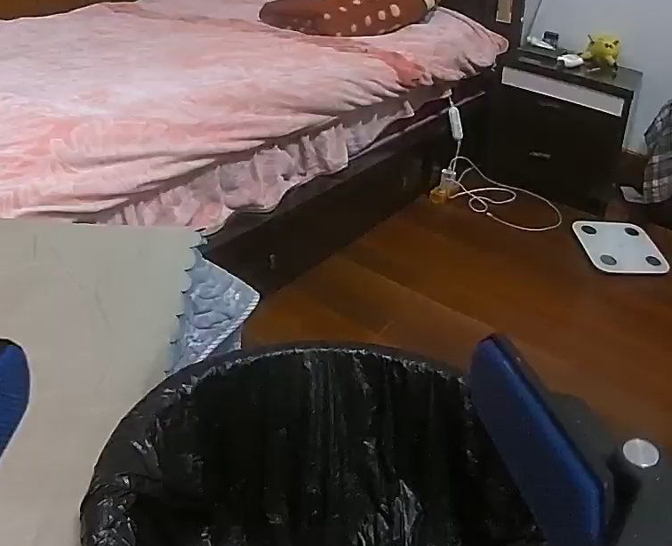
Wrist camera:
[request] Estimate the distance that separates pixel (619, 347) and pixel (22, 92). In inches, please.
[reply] 59.0
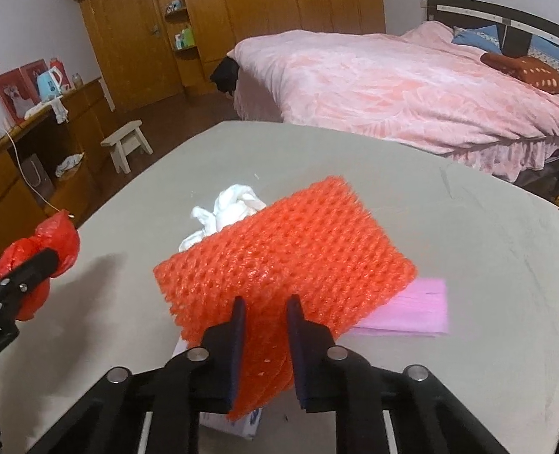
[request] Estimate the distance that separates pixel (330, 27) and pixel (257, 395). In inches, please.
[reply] 135.4
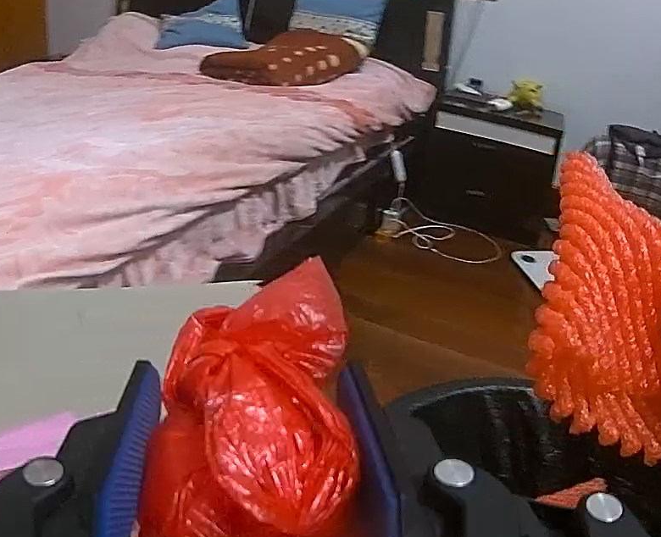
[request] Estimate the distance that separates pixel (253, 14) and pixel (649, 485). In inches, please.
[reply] 97.1
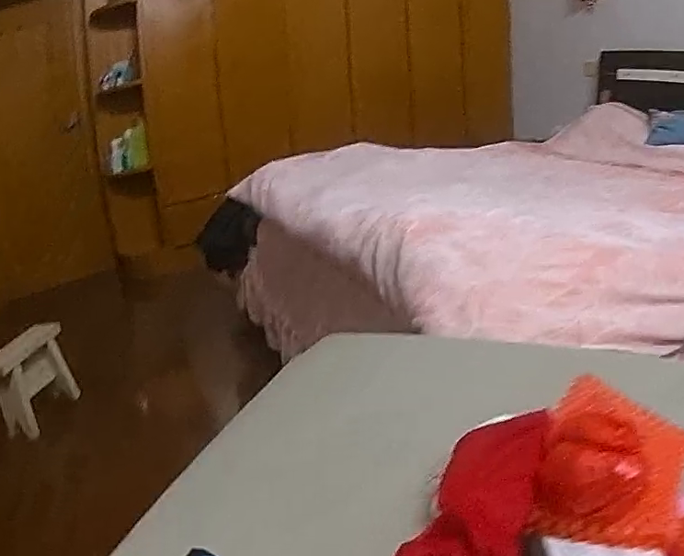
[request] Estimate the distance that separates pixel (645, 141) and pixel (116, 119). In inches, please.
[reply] 108.4
